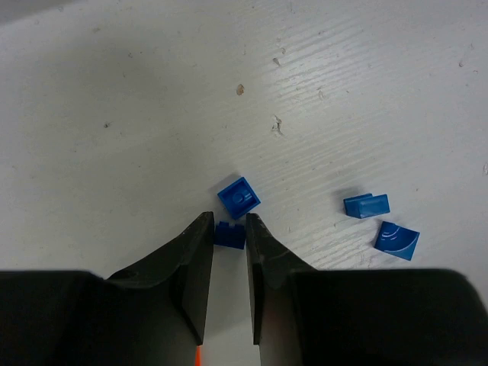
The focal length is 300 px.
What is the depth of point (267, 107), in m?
0.156
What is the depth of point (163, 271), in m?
0.077
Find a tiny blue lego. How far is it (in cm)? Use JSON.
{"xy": [238, 197], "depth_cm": 15.0}
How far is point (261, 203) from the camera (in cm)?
15.6
